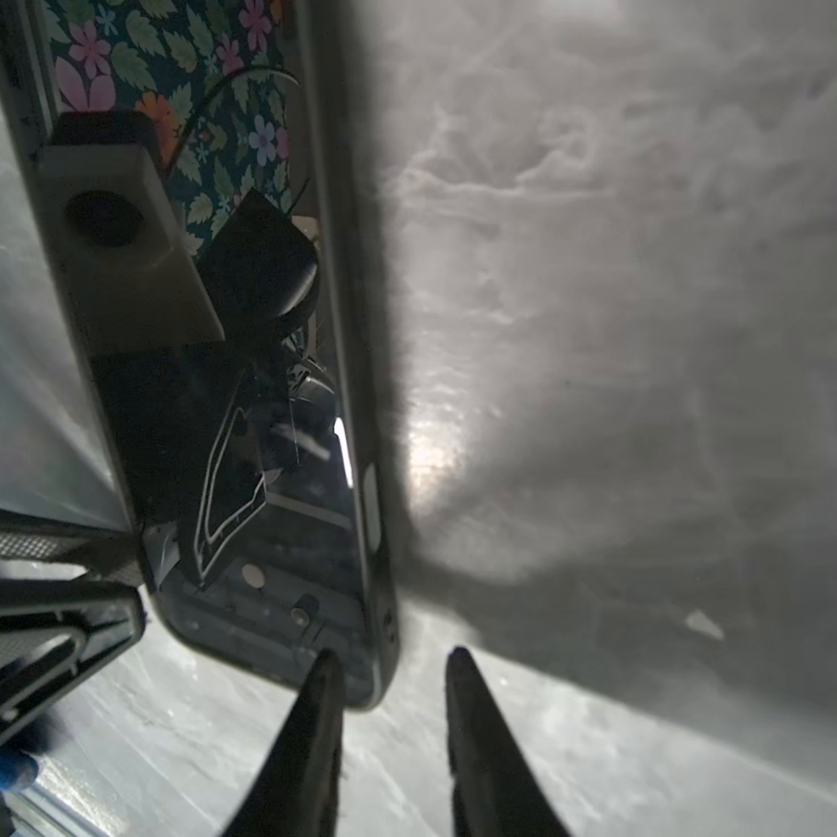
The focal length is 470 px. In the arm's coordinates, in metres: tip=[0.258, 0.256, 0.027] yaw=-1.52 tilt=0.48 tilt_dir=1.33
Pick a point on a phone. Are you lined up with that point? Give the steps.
Phone: at (221, 341)
Going straight down, the gripper lands at: (413, 617)
Error right in the image ~ -0.038 m
Error up in the image ~ 0.059 m
Image right, in the arm's axes = (cos(yaw), sin(yaw)) = (cos(-1.52), sin(-1.52)) = (0.051, -0.999)
Image up, in the arm's axes = (-sin(yaw), cos(yaw)) = (0.999, 0.051)
Move = error right * image right + error up * image up = -0.038 * (0.051, -0.999) + 0.059 * (0.999, 0.051) = (0.057, 0.041) m
Goal = tip + move = (0.258, 0.256) + (0.057, 0.041) = (0.315, 0.297) m
Distance to move = sqrt(0.057**2 + 0.041**2) = 0.070 m
Lined up (within 0.02 m)? 0.070 >= 0.02, so no
